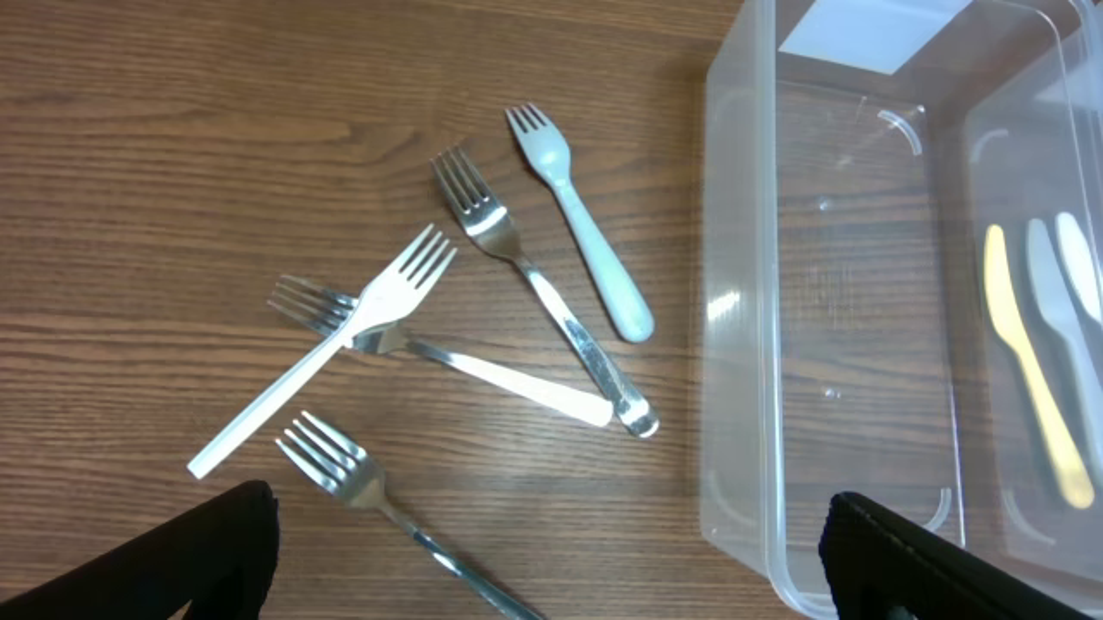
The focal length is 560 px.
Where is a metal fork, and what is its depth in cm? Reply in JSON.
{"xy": [479, 212], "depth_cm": 31.5}
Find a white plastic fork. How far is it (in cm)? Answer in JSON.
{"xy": [542, 140], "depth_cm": 32.7}
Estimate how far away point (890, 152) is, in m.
0.375
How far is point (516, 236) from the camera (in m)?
0.320
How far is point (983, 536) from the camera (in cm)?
32.3
